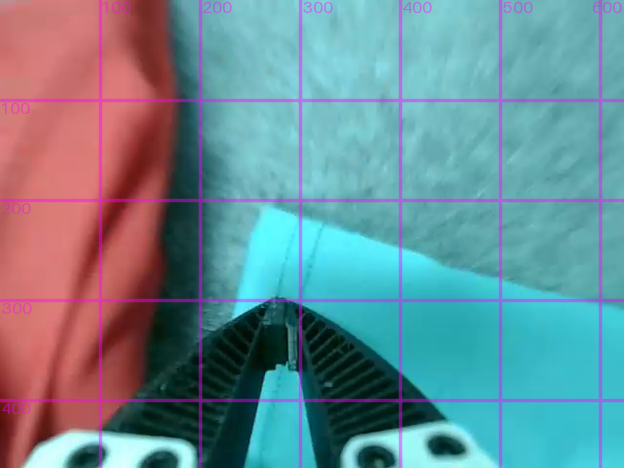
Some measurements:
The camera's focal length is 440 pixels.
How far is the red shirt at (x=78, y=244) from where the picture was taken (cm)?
11.7 centimeters
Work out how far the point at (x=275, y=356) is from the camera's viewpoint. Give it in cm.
11.7 centimeters
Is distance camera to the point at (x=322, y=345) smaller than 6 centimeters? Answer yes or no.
No
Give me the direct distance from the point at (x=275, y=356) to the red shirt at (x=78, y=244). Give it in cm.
6.0 centimeters
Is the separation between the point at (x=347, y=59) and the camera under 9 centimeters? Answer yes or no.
No
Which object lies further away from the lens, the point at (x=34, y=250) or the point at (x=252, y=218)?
The point at (x=252, y=218)
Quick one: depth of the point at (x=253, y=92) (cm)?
14.1 centimeters
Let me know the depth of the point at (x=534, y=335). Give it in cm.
13.2 centimeters
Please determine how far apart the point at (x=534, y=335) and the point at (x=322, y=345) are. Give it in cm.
6.8 centimeters
